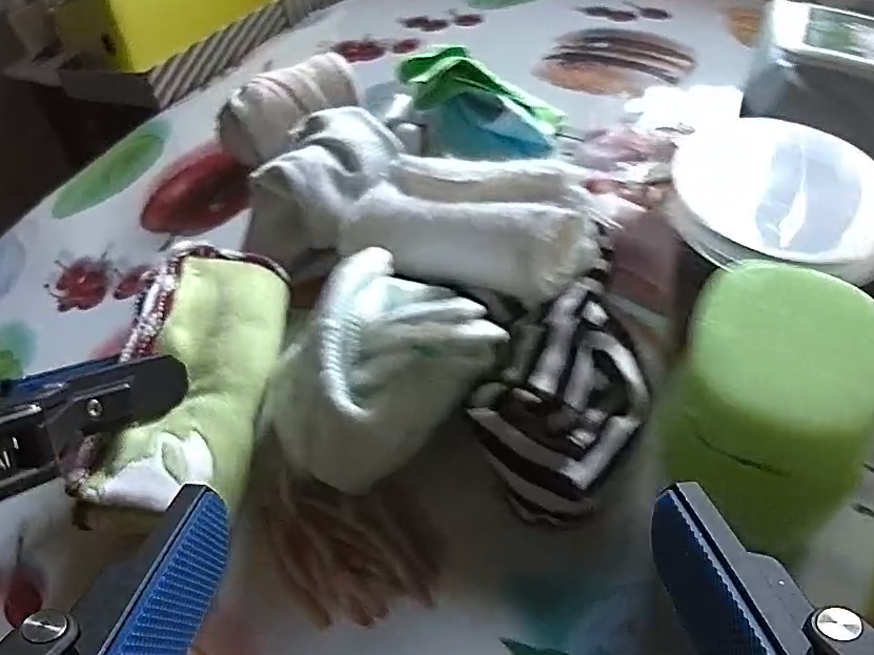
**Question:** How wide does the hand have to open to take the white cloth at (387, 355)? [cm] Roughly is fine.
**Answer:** 5

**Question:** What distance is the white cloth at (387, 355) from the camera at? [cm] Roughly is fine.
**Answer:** 18

